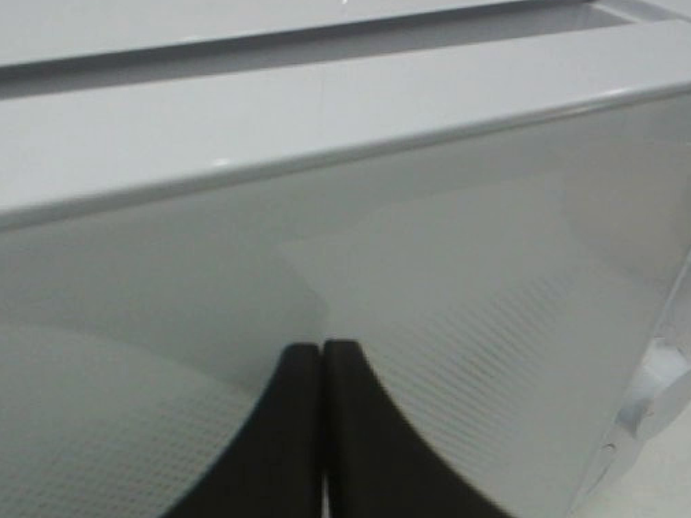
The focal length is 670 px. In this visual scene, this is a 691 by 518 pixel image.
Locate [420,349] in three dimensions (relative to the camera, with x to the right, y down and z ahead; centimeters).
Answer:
(1.5, 1.8, 14.0)

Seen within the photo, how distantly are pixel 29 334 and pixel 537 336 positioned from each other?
114 millimetres

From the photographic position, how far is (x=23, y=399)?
98 millimetres

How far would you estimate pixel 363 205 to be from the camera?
0.362ft

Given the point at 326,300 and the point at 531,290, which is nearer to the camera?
the point at 326,300

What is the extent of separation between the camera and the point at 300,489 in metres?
0.076

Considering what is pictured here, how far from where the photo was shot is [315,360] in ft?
0.360

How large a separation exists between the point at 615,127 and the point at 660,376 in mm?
195

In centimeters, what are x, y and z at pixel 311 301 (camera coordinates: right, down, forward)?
(-0.6, 0.7, 11.6)

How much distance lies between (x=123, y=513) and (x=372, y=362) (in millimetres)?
52

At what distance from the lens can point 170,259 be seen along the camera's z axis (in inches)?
3.83

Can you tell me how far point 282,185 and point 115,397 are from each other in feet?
0.138

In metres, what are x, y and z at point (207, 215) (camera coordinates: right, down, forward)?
(-0.020, -0.006, 0.097)

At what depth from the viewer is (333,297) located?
11.8 cm

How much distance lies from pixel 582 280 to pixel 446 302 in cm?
4.2

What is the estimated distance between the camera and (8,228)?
82 millimetres

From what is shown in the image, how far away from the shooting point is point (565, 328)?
0.554 feet

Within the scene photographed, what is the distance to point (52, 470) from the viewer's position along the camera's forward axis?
107 millimetres

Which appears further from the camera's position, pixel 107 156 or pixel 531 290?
pixel 531 290

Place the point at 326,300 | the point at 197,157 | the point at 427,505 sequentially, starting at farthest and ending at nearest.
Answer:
the point at 326,300 > the point at 197,157 > the point at 427,505

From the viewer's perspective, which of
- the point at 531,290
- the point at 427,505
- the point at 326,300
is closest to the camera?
the point at 427,505

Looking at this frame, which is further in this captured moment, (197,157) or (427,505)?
(197,157)
